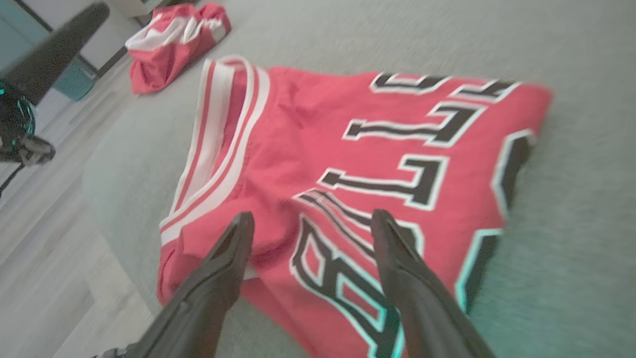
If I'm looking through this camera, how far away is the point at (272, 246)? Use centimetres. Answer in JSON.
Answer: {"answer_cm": 13.7}
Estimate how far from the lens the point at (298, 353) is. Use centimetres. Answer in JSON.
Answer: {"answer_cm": 14.8}
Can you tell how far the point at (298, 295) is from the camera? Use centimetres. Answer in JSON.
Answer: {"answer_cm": 12.4}
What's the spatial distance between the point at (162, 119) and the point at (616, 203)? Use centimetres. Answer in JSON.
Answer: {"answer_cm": 40.1}
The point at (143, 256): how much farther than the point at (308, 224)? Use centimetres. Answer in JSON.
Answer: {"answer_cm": 12.3}
